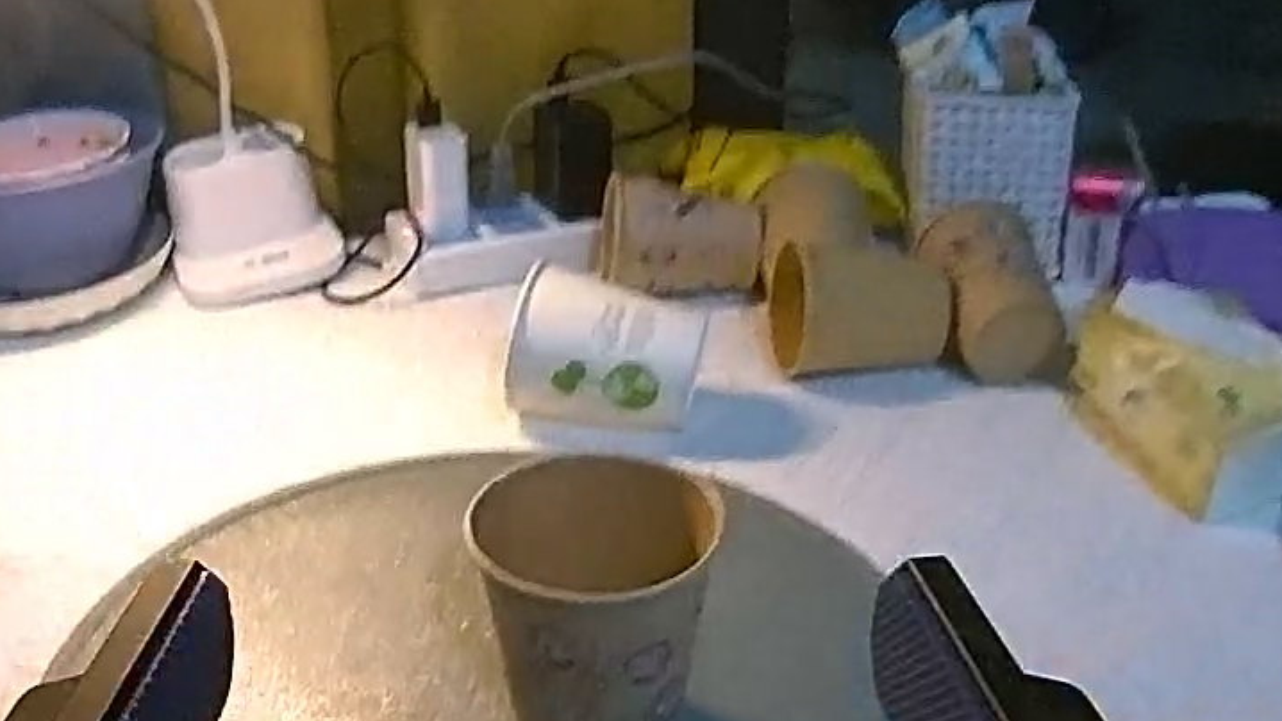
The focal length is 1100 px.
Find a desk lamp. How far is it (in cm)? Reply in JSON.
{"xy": [254, 234], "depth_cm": 67.3}
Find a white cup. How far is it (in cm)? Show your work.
Location: (590, 347)
Endpoints: (509, 332), (693, 383)
Span in the image = √((693 - 509)² + (383 - 332)²) = 191 px
True span ≈ 8.5 cm
Depth = focal length × true span / span in the image = 1100 × 8.5 / 191 = 49.0 cm
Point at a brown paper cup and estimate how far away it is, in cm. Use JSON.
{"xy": [590, 557], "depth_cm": 34.4}
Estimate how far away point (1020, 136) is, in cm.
60.4
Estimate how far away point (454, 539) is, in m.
0.438
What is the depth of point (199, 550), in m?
0.429
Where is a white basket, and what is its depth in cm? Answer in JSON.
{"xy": [968, 147], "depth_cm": 61.3}
